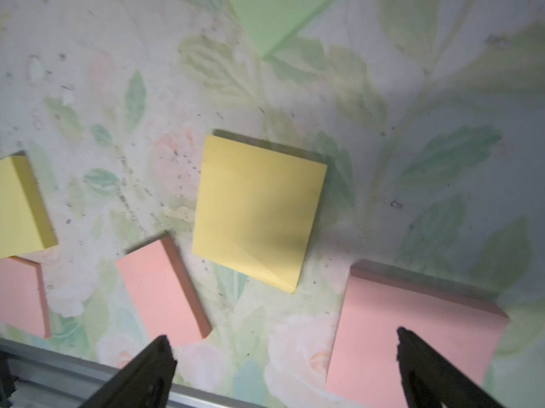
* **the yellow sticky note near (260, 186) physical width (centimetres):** 8
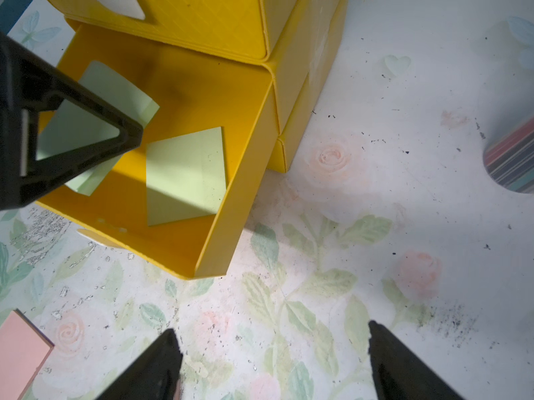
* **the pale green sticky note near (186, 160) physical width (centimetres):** 8
